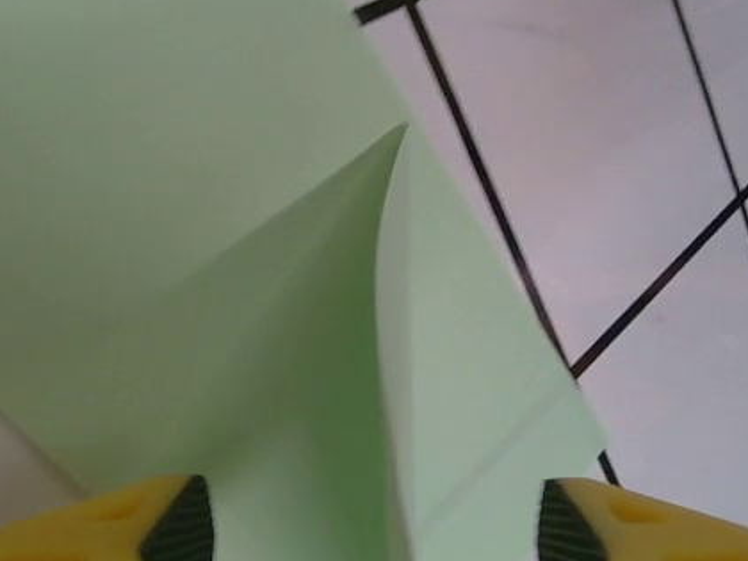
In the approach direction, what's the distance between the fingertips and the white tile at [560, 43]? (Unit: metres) About 0.117 metres.
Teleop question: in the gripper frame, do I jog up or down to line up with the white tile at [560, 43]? You'd move up.
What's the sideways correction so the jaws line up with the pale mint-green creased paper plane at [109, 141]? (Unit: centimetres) Something like 4.4 centimetres left.
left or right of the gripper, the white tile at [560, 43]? right
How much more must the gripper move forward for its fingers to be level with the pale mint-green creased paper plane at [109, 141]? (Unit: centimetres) Something like 4.3 centimetres.
